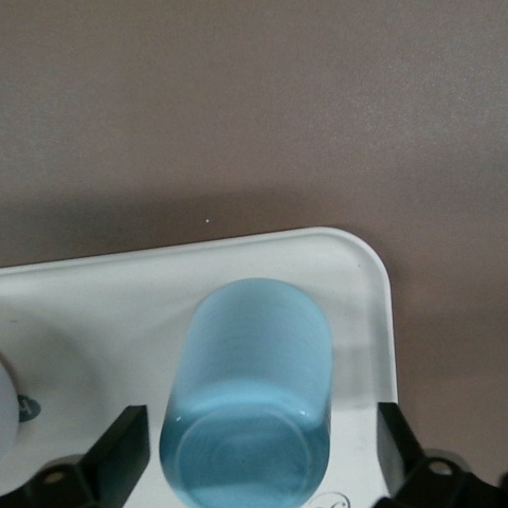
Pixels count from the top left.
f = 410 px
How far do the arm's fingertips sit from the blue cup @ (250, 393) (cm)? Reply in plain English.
From the fingertips, the distance to the blue cup @ (250, 393) comes to 4.4 centimetres.
